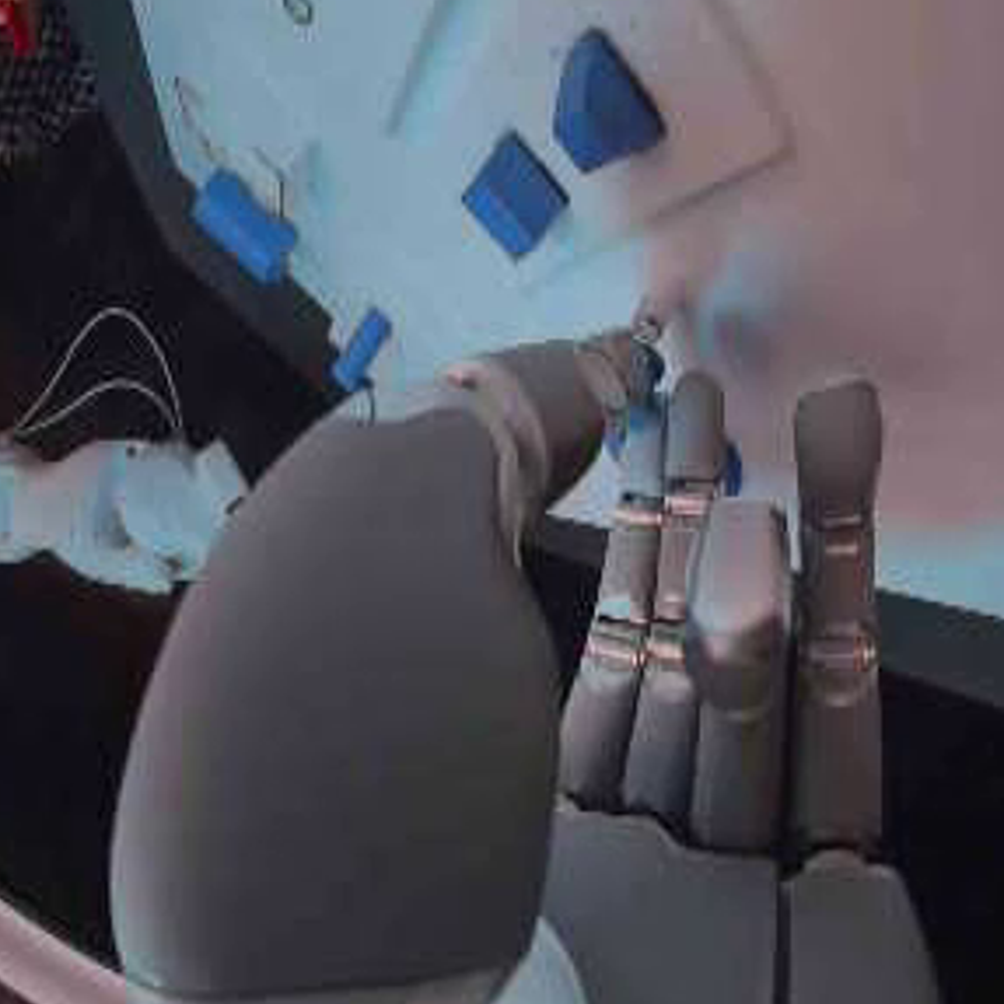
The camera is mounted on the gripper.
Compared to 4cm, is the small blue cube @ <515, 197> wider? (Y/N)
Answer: N
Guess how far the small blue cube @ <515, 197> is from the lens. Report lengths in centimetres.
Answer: 11.1
